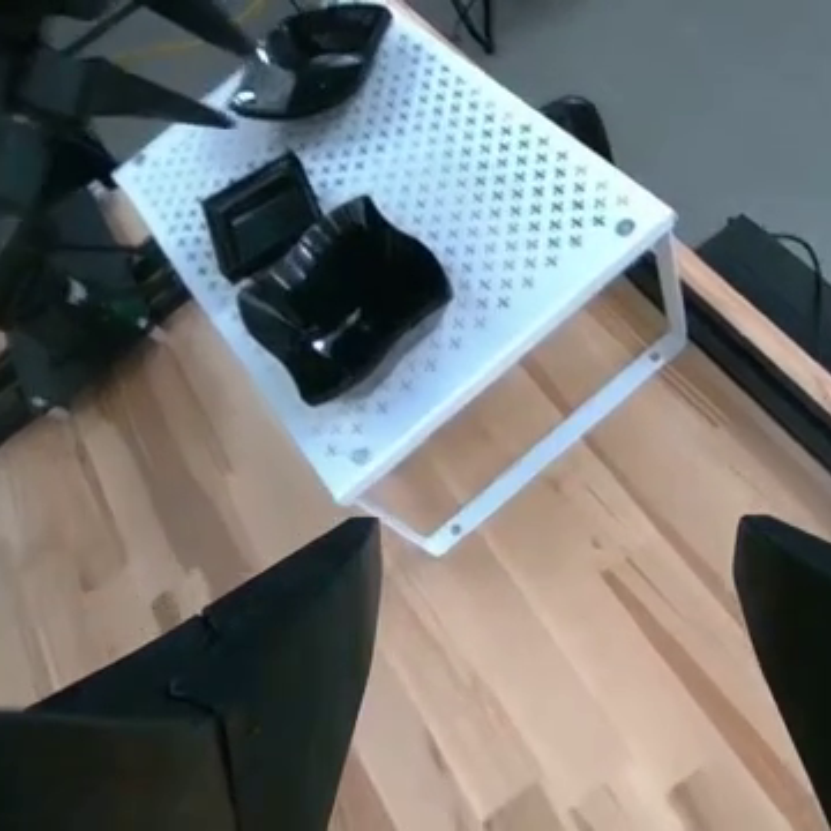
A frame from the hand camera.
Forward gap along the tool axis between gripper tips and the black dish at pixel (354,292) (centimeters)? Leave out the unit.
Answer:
29.2
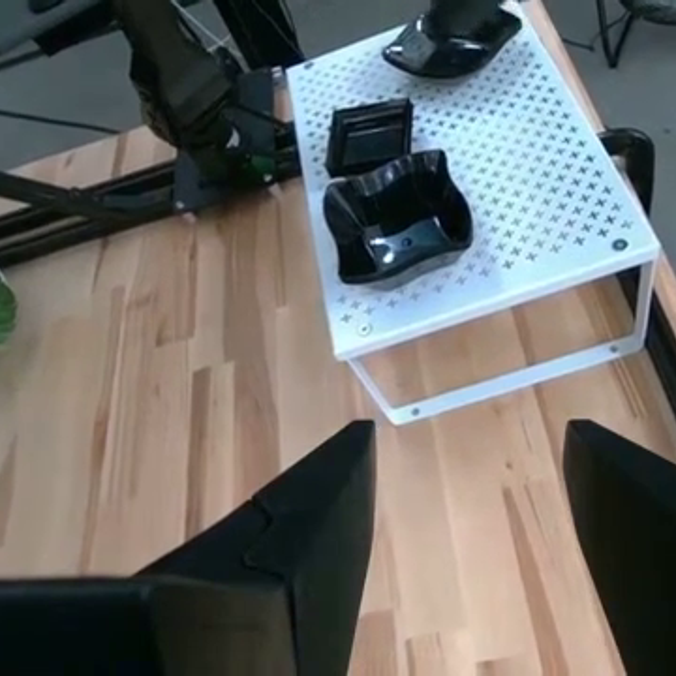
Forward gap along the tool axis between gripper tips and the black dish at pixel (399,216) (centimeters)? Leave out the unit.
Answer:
33.5
